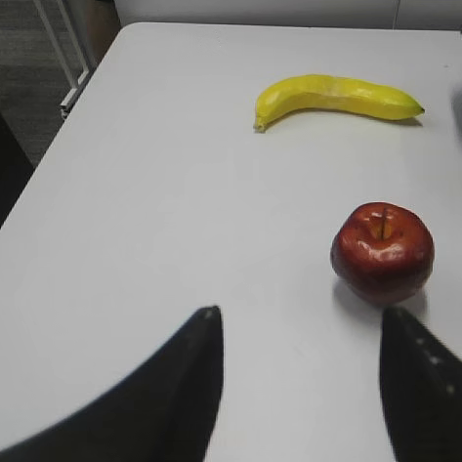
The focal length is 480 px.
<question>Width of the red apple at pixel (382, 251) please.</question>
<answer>2.8 inches</answer>
